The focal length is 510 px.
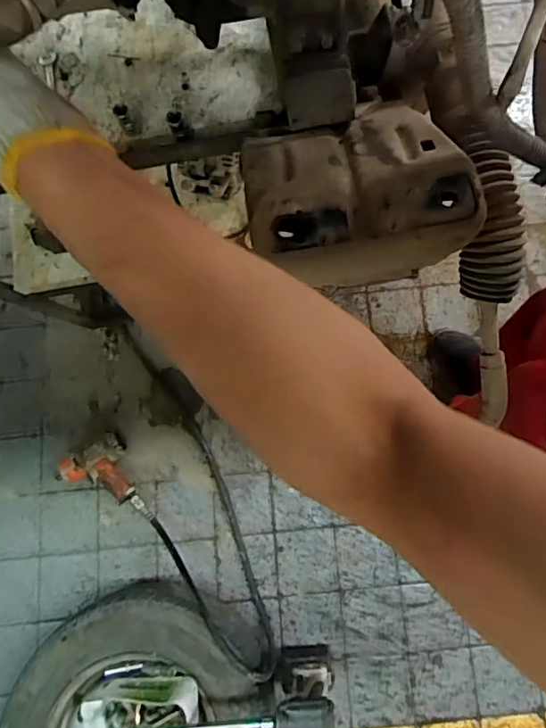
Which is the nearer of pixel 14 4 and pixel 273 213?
pixel 14 4

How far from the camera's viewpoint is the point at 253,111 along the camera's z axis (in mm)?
615

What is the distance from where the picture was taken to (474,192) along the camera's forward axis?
35.4cm

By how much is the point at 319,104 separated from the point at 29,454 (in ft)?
4.585

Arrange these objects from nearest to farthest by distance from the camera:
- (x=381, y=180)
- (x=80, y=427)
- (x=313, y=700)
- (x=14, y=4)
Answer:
(x=14, y=4) < (x=381, y=180) < (x=313, y=700) < (x=80, y=427)

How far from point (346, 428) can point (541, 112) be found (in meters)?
0.414

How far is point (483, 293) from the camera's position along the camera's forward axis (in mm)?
432

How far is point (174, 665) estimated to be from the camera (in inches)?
49.24

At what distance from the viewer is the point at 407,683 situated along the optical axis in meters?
1.366

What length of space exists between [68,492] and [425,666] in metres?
1.050

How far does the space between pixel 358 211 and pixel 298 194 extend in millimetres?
48

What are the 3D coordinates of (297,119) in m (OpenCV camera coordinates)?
(0.023, -0.205, 0.403)

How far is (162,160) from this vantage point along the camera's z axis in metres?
0.625

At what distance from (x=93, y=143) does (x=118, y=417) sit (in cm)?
128.8

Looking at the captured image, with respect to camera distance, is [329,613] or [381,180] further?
[329,613]

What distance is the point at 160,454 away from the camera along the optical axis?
1486mm

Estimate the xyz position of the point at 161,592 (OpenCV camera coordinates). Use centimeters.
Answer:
(-25.2, 54.2, 135.1)

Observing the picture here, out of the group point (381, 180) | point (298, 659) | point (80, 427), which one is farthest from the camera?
point (80, 427)

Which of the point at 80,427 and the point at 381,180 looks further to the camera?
the point at 80,427

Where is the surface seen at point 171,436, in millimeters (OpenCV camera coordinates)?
(-266, 188, 1511)

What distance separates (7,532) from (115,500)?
321mm

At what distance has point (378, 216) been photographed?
366 millimetres

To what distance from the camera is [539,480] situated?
0.639ft
